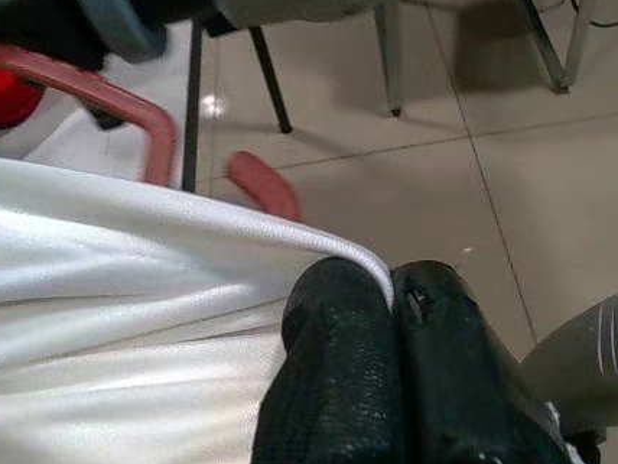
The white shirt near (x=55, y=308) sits 11.8 cm from the camera.
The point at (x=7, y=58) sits 16.2 cm from the camera.
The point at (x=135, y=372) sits 11.6 cm from the camera.
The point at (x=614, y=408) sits 40.7 cm from the camera.
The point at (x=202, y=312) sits 11.0 cm from the camera.
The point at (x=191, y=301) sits 11.0 cm from the camera.
